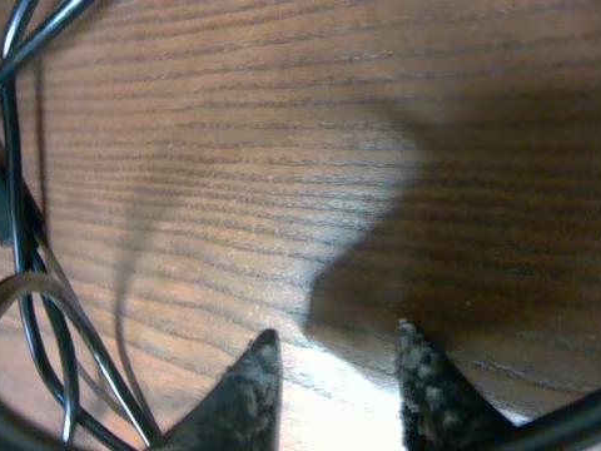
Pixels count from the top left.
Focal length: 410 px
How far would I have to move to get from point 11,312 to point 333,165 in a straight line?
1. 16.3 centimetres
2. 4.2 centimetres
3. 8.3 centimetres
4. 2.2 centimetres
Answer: 1
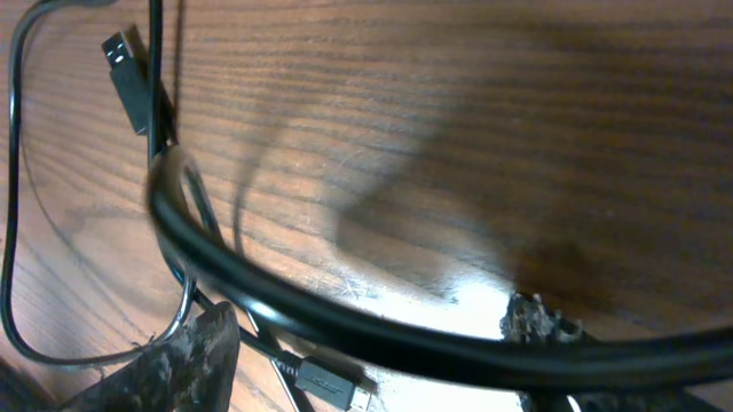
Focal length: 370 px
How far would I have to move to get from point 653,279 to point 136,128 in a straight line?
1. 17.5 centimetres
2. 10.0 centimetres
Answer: 1
